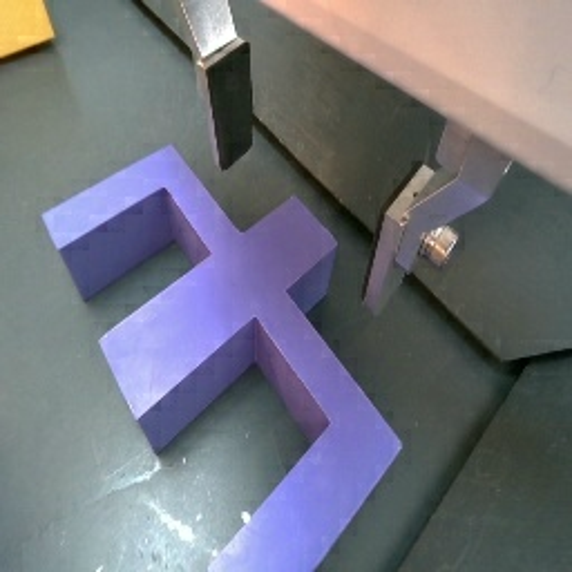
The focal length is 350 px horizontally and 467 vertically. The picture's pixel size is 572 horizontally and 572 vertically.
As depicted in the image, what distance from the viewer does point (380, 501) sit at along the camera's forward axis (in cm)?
13.9

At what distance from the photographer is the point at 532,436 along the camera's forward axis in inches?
5.30

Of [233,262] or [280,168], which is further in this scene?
[280,168]

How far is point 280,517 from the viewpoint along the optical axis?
0.351ft

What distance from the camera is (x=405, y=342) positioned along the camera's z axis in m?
0.173

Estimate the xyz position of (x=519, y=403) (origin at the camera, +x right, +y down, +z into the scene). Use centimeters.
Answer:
(10.3, 3.8, 14.9)

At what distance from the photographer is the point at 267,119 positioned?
233 mm

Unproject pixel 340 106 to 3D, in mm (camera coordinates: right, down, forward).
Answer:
(36, -80, 205)

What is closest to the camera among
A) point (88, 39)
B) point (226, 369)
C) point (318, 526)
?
point (318, 526)

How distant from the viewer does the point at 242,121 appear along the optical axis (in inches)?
6.47

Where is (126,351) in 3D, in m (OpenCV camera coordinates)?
(-0.057, 0.019, 0.129)

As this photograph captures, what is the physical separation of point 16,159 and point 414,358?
0.822 ft

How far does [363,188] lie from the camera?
19.8cm

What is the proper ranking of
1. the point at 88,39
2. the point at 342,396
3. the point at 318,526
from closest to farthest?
1. the point at 318,526
2. the point at 342,396
3. the point at 88,39

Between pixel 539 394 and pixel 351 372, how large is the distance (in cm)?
7.9

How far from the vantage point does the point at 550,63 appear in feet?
0.178

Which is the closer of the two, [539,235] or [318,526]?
[318,526]

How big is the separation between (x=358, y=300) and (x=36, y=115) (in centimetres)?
23.6

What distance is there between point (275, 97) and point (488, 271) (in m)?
0.149

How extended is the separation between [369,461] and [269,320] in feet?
0.175

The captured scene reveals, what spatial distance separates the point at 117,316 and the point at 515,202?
194mm

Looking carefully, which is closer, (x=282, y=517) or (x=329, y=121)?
(x=282, y=517)

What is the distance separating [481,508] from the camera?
123 mm
